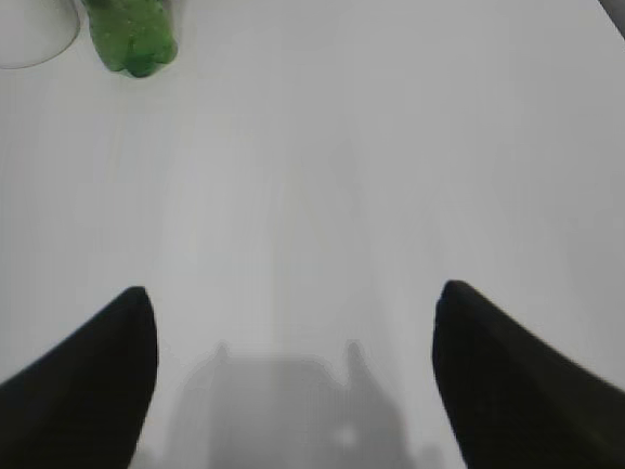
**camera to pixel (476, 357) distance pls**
~0.100 metres.

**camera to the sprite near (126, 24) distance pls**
~0.360 metres.

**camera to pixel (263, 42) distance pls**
~0.417 metres.

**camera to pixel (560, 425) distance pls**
~0.074 metres.

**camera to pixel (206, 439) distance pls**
~0.254 metres.

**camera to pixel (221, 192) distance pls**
~0.334 metres.

